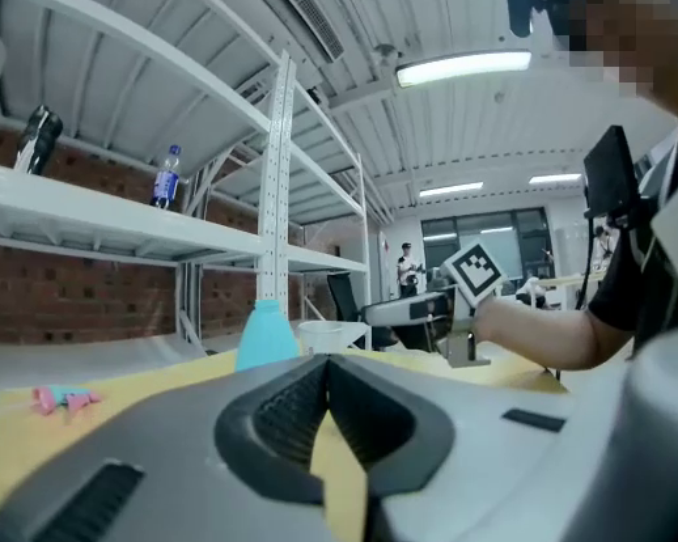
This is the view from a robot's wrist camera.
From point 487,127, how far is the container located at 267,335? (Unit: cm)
Approximately 343.4 cm.

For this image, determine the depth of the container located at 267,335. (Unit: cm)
17.5 cm.

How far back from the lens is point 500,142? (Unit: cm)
Approximately 220.5 cm.

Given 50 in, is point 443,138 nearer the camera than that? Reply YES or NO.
NO.

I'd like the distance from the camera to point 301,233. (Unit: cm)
172.3 cm, roughly.

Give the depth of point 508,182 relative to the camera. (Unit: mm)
Around 3374 mm.

